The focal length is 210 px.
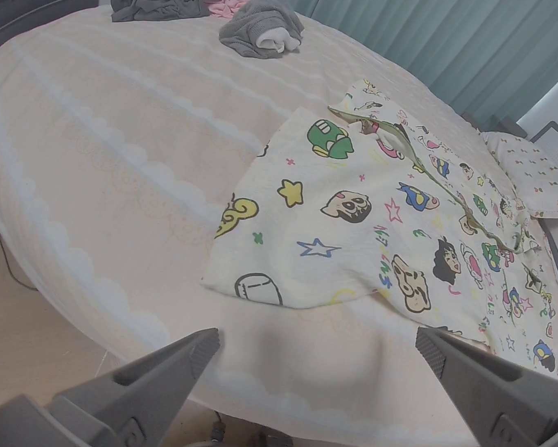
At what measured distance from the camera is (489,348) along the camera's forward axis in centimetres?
13.1

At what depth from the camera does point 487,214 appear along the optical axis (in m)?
0.270

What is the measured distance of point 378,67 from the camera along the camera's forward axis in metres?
0.666

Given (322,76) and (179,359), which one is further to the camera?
(322,76)

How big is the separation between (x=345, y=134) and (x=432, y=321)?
0.189 m

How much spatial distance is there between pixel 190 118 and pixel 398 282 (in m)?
0.220

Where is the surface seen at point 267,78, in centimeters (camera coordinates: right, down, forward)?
(-2.3, -20.5, 26.9)

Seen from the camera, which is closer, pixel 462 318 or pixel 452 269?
pixel 462 318

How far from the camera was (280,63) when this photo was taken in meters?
0.320

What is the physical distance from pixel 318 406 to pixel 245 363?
49mm

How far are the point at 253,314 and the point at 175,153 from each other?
12.6cm

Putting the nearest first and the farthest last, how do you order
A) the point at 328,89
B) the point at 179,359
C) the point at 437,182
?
the point at 179,359 → the point at 437,182 → the point at 328,89

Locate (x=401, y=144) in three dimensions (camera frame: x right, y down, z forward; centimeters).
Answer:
(15.0, -10.2, 22.8)

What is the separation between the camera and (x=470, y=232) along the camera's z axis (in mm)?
218

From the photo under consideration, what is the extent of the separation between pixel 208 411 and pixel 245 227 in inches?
4.08

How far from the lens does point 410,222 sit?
0.183 metres

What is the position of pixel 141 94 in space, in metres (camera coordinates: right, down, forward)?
(-0.142, -0.126, 0.179)

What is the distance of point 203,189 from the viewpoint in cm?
14.3

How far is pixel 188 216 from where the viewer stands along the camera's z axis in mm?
130

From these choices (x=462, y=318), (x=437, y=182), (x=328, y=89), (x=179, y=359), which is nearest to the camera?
(x=179, y=359)

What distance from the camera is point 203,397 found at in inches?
3.42

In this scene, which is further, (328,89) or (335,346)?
(328,89)

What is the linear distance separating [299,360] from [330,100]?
1.047ft
